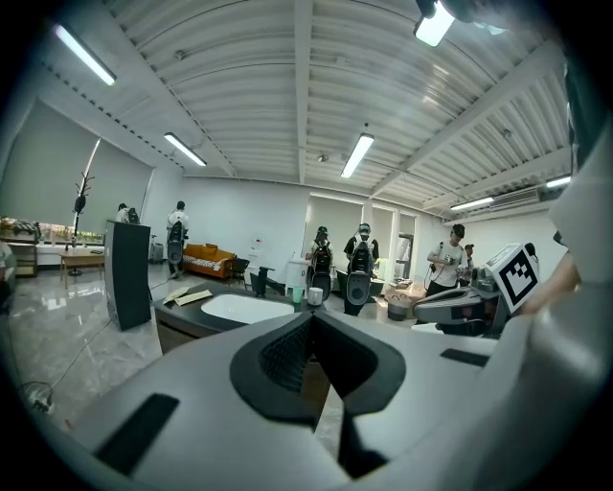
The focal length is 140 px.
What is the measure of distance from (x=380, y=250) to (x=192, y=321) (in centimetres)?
428.6

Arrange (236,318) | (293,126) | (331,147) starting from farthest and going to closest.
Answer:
(331,147) > (293,126) > (236,318)

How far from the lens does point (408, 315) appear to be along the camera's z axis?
222.0 centimetres

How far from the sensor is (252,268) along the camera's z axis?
3272mm

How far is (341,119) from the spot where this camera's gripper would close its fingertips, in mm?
2362

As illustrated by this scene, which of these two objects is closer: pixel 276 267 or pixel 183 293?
pixel 183 293

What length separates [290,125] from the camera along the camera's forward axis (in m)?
1.858

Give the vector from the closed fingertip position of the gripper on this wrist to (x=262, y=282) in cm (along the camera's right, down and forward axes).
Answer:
(-28.5, 19.1, 73.2)

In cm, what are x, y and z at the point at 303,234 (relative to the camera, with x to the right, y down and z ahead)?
(-13.8, -20.3, 370.9)

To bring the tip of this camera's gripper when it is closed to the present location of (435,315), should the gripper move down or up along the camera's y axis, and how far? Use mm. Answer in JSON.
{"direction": "down", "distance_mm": 51}

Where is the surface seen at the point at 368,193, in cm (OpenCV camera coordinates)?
(160.3, -131.9, 361.8)

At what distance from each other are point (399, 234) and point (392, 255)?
2.506ft

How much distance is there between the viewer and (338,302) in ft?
9.728

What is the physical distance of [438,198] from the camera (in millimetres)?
3023

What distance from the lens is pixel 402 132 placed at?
157.6 centimetres

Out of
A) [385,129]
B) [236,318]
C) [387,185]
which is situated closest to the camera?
[236,318]

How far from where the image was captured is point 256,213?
3.637 meters

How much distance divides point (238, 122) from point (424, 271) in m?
5.813

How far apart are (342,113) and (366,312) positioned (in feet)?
10.943

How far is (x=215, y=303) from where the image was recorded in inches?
24.59

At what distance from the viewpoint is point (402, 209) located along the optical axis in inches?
154.00

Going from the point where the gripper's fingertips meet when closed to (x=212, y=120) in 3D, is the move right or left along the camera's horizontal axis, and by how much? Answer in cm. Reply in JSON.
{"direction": "left", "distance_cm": 158.7}

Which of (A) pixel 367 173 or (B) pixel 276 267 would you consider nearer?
(A) pixel 367 173

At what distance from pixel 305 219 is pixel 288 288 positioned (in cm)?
177.6

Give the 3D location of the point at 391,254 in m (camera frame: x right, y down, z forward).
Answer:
(2.387, 0.355, 3.842)

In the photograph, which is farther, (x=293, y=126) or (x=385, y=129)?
(x=293, y=126)

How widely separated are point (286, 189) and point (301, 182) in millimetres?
491
